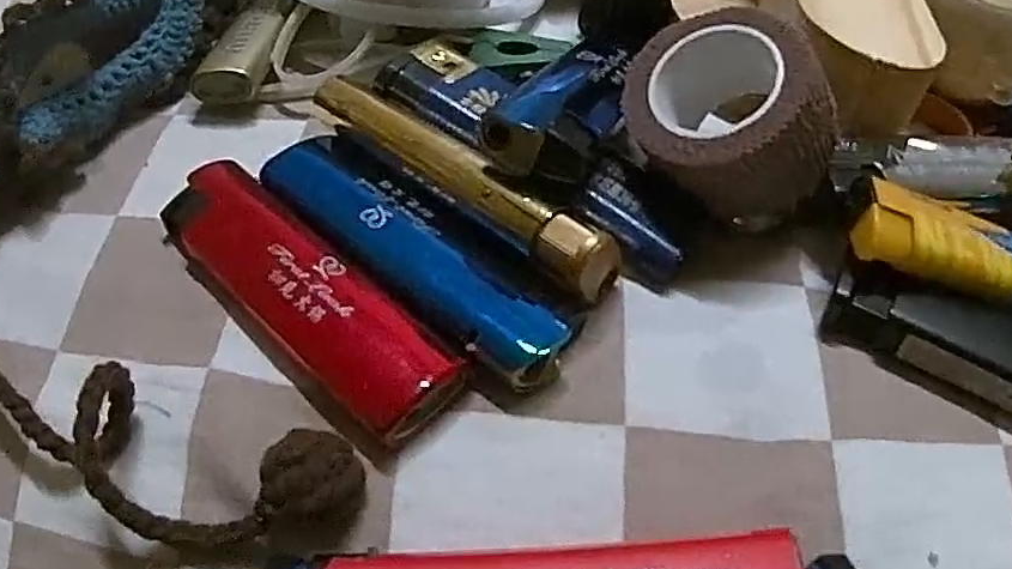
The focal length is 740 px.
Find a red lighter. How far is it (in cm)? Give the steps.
Location: (322, 312)
Edges: (272, 342), (343, 260)
Size in the image = sqrt((343 - 272)^2 + (342 - 260)^2) = 108 px
Actual size ≈ 2.0 cm
Depth = focal length * actual size / size in the image = 740 * 2.0 / 108 = 13.7 cm
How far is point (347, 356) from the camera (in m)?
0.125
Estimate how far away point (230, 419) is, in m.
0.125
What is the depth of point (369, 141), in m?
0.150
